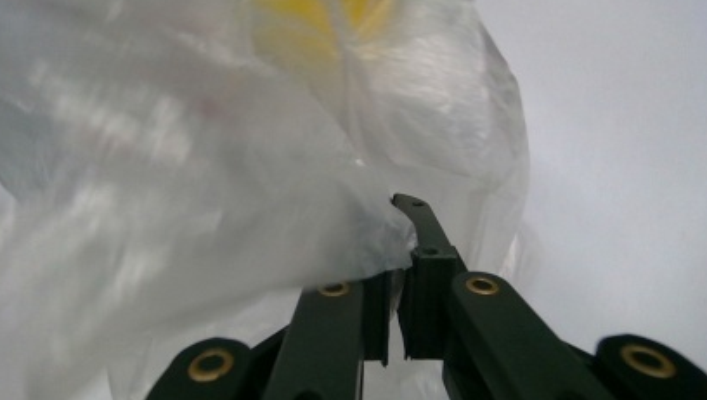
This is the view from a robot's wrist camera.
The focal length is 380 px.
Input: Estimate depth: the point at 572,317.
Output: 0.152 m
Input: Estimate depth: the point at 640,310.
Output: 0.151 m
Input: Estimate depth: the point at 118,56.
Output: 0.240 m
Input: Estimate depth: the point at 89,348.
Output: 0.171 m
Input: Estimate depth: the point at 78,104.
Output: 0.229 m
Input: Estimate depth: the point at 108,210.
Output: 0.198 m
